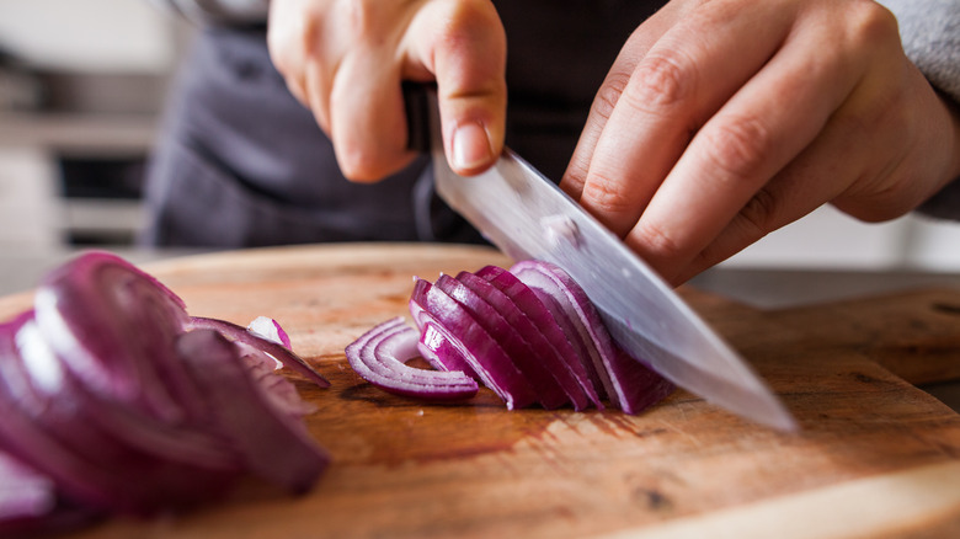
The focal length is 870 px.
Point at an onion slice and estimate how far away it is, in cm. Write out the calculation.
Pixel: (596, 334)
Opposite edges: (531, 261), (651, 403)
Span in the image = sqrt((651 - 531)**2 + (403 - 261)**2) = 186 px
Physical span ~ 6.5 cm
Depth = focal length * physical span / span in the image = 870 * 6.5 / 186 = 30.4 cm
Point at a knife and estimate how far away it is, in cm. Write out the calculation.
Pixel: (597, 270)
Opposite edges: (405, 92), (793, 428)
Span in the image = sqrt((793 - 405)**2 + (428 - 92)**2) = 513 px
Physical span ~ 17.5 cm
Depth = focal length * physical span / span in the image = 870 * 17.5 / 513 = 29.7 cm
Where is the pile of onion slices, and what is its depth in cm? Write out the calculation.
Pixel: (506, 345)
Opposite edges: (353, 342), (671, 384)
Span in the image = sqrt((671 - 353)**2 + (384 - 342)**2) = 321 px
Physical span ~ 11.2 cm
Depth = focal length * physical span / span in the image = 870 * 11.2 / 321 = 30.4 cm
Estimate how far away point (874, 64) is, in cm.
27.7
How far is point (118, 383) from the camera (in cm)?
23.4
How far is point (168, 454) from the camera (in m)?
0.228
